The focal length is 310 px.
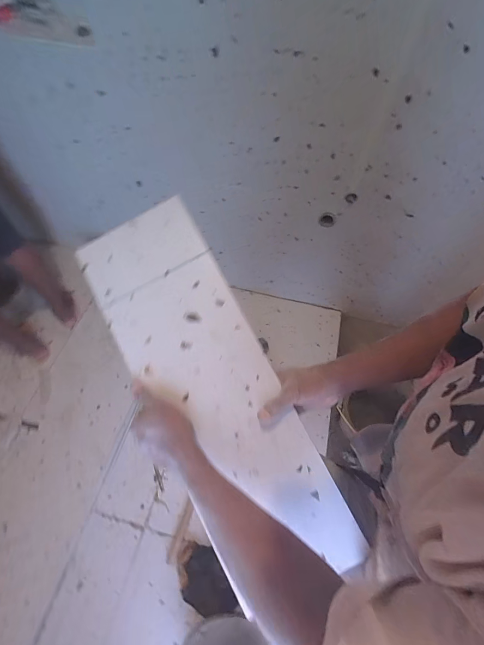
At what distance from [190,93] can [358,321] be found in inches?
45.39

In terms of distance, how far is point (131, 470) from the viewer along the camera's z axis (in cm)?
115.6

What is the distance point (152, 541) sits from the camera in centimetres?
106.5

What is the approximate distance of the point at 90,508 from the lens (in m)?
1.089

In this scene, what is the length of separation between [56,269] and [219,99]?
3.331 feet

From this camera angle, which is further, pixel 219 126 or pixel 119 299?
pixel 219 126

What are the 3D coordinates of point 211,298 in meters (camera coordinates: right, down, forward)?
(-0.047, -0.037, 0.473)

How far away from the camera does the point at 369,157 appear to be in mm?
893

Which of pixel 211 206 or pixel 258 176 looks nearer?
pixel 258 176

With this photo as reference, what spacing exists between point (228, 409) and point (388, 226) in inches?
36.85

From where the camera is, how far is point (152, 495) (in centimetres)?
113.2

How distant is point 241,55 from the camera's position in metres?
0.793

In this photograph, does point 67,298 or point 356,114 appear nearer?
point 356,114

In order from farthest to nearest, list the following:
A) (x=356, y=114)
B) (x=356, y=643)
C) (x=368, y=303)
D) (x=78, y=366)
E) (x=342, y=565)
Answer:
(x=368, y=303) → (x=78, y=366) → (x=356, y=114) → (x=342, y=565) → (x=356, y=643)

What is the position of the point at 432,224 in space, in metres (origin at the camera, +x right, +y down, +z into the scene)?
(0.628, -0.322, 1.017)

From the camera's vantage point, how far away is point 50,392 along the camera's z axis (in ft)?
4.000

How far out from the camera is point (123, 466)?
1.156 m

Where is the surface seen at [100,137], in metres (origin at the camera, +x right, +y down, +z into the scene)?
(-0.463, -0.604, 1.006)

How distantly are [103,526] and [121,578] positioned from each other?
6.63 inches

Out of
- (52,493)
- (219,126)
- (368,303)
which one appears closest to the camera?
(219,126)

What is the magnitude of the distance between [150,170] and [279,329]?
34.34 inches

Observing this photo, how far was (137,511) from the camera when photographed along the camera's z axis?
3.621 ft

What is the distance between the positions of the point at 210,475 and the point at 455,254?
1152 mm
